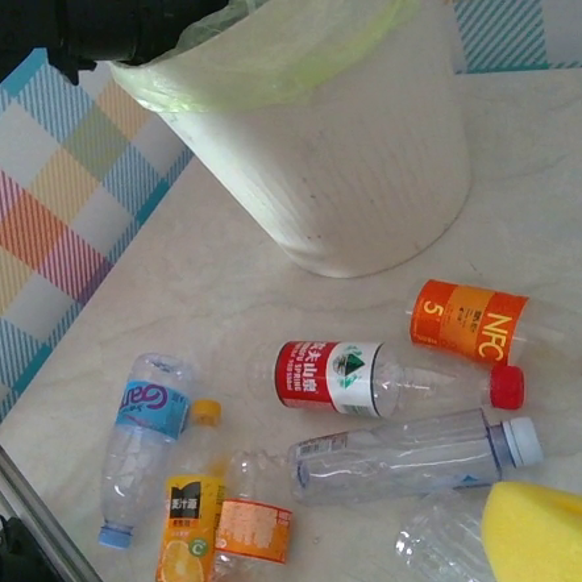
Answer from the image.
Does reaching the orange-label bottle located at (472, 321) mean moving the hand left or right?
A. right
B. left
A
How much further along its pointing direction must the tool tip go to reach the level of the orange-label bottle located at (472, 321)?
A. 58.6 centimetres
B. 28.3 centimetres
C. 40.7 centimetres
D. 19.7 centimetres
B
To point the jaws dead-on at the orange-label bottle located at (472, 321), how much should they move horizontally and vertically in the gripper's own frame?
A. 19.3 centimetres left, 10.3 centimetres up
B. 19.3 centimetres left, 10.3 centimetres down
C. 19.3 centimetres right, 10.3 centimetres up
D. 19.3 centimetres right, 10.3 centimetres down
D
